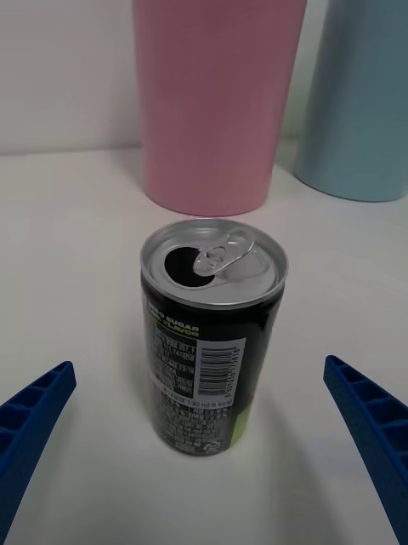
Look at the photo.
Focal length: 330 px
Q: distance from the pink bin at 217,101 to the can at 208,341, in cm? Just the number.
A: 24.9
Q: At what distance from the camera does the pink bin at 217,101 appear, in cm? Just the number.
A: 28.9
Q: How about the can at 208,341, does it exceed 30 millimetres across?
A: Yep.
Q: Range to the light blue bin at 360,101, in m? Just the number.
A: 0.353
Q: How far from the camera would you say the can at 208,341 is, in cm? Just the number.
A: 10.9
